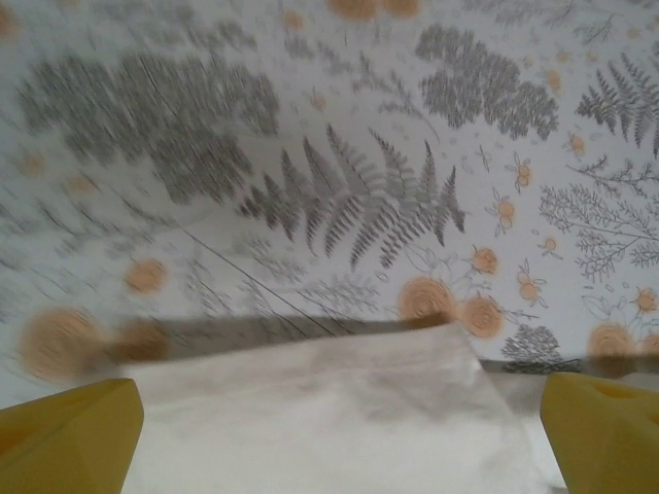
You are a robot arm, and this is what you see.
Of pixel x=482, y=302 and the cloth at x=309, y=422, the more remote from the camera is pixel x=482, y=302.
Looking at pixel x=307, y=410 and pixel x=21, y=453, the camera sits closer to pixel x=21, y=453.
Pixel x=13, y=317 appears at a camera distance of 21.3 cm.
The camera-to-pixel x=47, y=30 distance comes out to 25.0 cm.
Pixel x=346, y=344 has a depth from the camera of 24.8 cm.
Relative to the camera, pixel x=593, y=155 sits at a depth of 32.5 cm.
